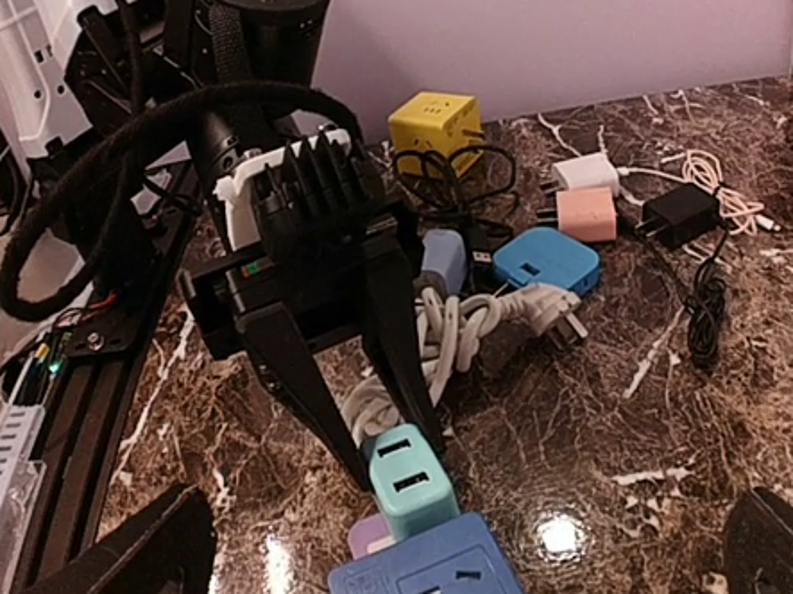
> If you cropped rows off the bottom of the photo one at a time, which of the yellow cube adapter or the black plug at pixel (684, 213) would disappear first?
the black plug
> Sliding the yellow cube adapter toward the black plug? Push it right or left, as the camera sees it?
right
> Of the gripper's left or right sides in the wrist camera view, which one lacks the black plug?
left
